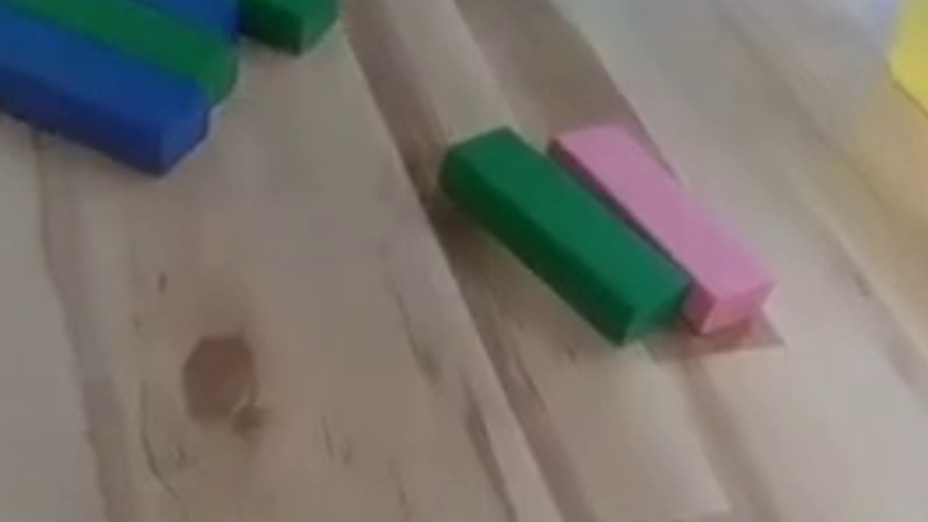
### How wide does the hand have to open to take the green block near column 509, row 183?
2.6cm

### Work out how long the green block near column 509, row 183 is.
7.8cm

